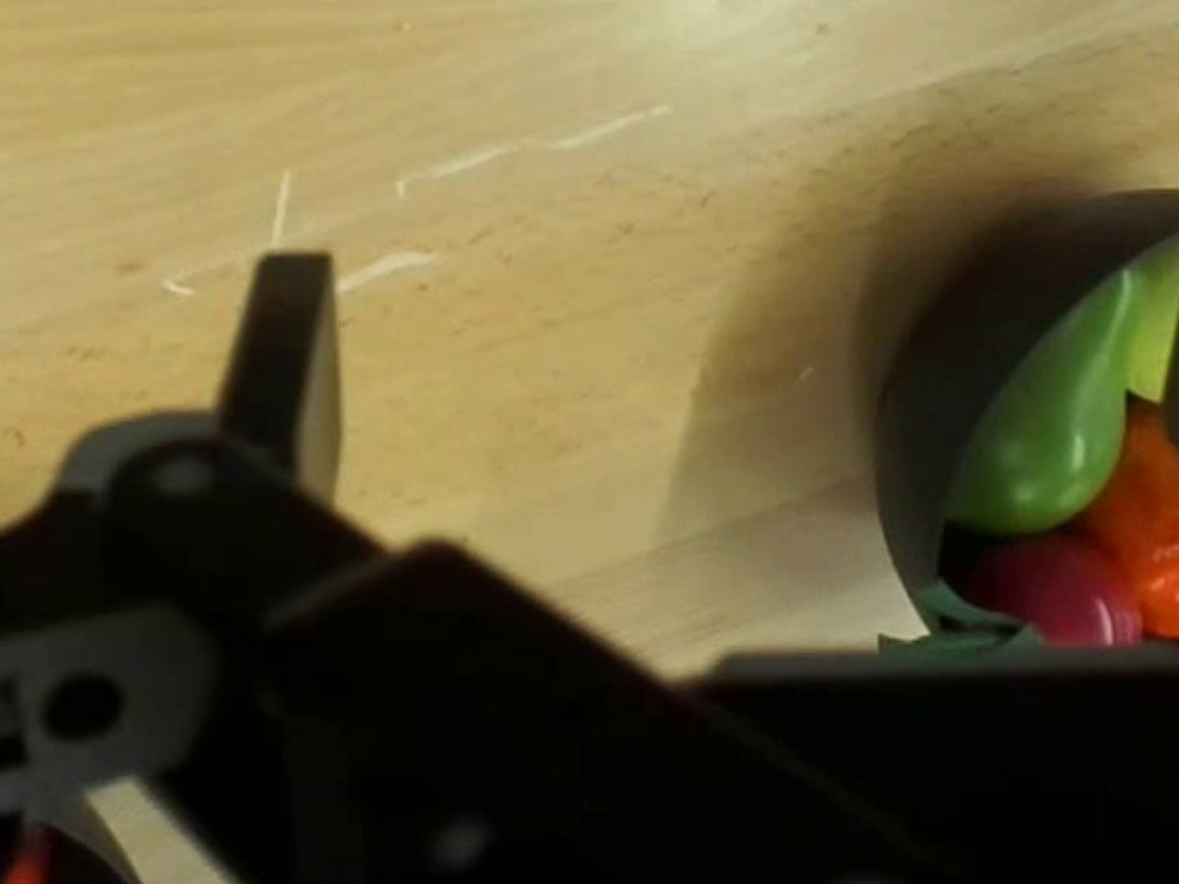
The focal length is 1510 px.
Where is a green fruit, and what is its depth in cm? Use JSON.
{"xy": [1041, 453], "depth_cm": 42.5}
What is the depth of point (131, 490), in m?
0.109
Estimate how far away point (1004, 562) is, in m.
0.450
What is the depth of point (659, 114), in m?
0.397
